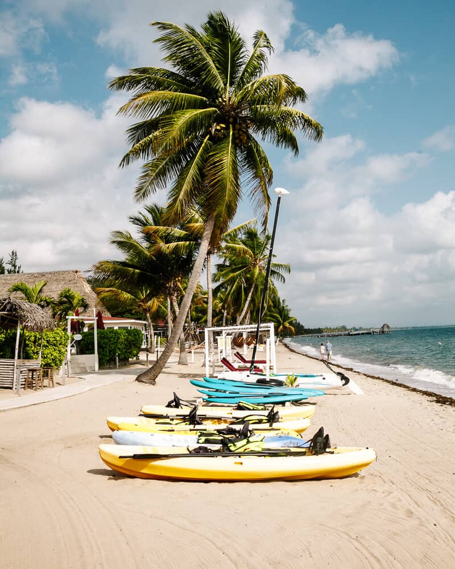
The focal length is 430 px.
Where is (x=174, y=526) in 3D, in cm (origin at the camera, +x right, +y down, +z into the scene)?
(-51, 235, 415)

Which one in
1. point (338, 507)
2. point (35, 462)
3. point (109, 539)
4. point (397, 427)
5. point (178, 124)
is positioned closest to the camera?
point (109, 539)

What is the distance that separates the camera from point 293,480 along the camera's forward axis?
17.6 ft

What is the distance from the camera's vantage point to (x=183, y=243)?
63.6 ft

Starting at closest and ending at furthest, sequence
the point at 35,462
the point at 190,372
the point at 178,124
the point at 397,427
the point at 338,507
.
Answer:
1. the point at 338,507
2. the point at 35,462
3. the point at 397,427
4. the point at 178,124
5. the point at 190,372

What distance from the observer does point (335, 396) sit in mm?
13234

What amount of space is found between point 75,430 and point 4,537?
437cm

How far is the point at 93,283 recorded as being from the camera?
213 ft

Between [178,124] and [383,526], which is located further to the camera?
[178,124]

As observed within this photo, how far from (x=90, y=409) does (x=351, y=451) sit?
6733 millimetres

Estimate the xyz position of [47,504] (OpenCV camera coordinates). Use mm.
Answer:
(-1983, 2428, 4703)

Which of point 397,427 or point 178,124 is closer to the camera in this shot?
point 397,427

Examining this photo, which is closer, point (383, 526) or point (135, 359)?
point (383, 526)

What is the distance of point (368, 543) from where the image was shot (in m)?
3.86

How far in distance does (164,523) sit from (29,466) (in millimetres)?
2883

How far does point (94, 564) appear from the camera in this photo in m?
3.51

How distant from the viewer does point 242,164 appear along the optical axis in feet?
51.0

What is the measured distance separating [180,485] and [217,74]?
42.2 ft

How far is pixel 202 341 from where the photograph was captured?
42875 mm

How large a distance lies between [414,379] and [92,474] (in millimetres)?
18767

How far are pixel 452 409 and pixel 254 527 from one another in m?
8.78

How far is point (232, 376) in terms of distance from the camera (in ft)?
43.8

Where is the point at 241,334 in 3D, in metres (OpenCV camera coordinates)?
(1.41, 5.04, 43.25)
